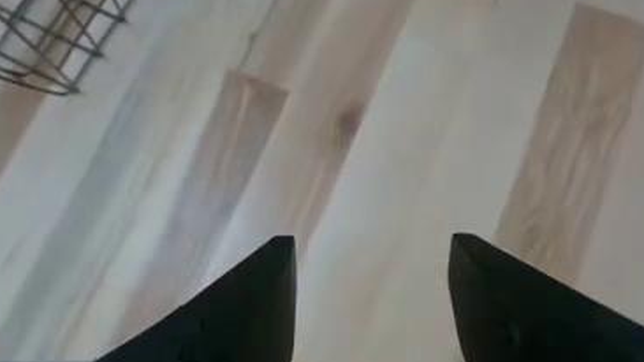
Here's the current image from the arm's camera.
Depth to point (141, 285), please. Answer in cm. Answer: 29.9 cm.
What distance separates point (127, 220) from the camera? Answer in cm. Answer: 30.8 cm.
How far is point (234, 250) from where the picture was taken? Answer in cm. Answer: 30.1 cm.
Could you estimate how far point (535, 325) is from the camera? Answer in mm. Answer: 72 mm.
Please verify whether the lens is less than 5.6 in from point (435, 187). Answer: No.
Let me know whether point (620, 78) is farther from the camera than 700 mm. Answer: No.
